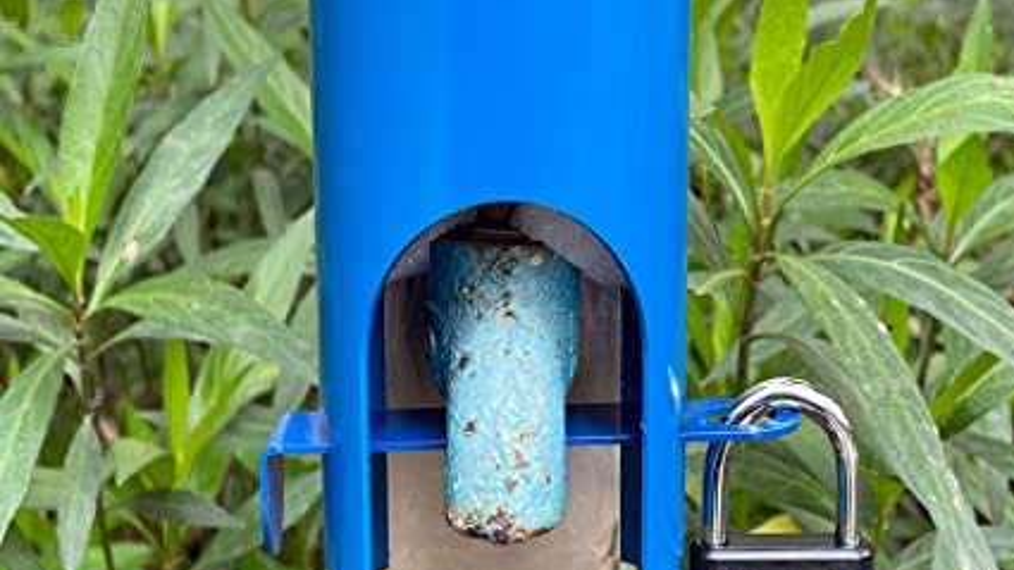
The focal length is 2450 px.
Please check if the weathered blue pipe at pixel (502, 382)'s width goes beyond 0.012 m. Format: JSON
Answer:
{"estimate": true}
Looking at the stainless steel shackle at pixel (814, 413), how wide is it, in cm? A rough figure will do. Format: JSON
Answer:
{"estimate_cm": 3}
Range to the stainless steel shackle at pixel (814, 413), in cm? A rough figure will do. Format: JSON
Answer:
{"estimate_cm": 56}
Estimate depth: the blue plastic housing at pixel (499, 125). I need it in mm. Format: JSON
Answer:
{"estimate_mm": 499}
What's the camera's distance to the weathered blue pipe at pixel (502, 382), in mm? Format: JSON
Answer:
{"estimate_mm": 517}
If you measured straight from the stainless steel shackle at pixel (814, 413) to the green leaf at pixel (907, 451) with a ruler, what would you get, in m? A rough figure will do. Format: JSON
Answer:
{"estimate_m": 0.03}
